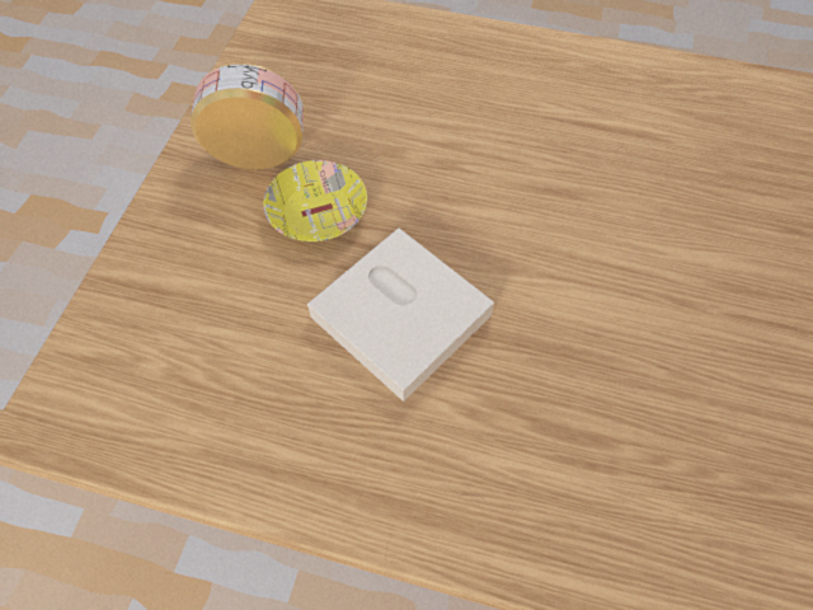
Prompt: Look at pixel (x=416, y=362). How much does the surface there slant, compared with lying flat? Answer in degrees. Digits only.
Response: 0

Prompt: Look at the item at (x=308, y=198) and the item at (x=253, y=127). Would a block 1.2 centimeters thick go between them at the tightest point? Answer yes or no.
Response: no

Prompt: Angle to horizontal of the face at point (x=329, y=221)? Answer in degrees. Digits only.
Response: 0

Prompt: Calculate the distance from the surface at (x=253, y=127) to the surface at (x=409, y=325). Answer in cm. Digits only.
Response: 19.9

